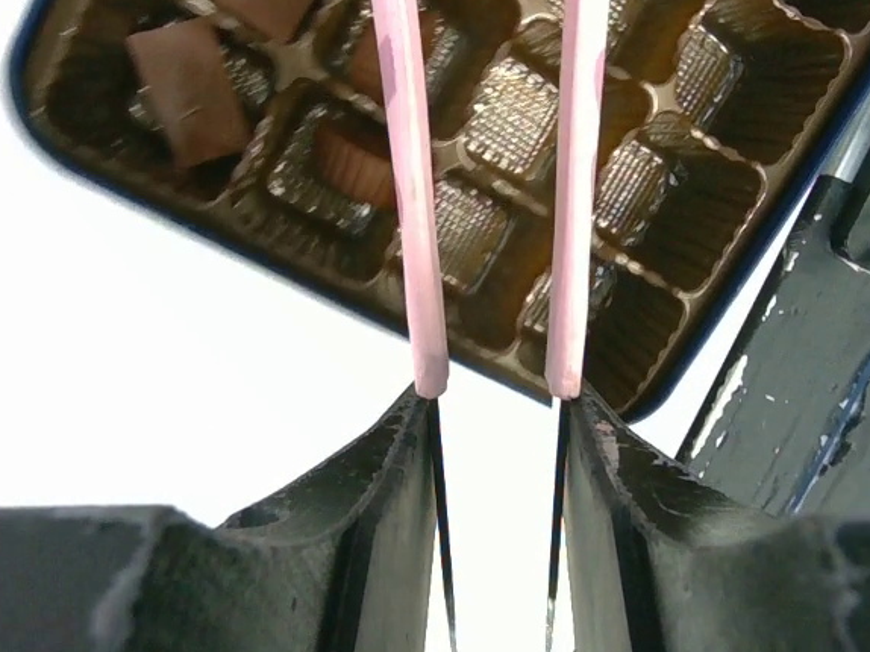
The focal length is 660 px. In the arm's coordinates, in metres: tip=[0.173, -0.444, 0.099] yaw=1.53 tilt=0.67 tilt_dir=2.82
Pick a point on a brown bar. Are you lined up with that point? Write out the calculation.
Brown bar: at (175, 52)
Going straight down, the gripper lands at: (476, 343)
Offset right in the picture ≈ -0.073 m
Offset up in the picture ≈ 0.078 m
Picture right, in the arm's axes = (cos(yaw), sin(yaw)) = (cos(1.53), sin(1.53)) = (0.041, 0.999)
Picture up, in the arm's axes = (-sin(yaw), cos(yaw)) = (-0.999, 0.041)
Move = offset right · picture right + offset up · picture up = -0.073 · (0.041, 0.999) + 0.078 · (-0.999, 0.041) = (-0.081, -0.070) m
Goal = tip + move = (0.173, -0.444) + (-0.081, -0.070) = (0.092, -0.514) m
Length of the move = √((-0.081)² + (-0.070)²) = 0.107 m
Lined up (within 0.02 m)? 0.107 ≥ 0.02, so no
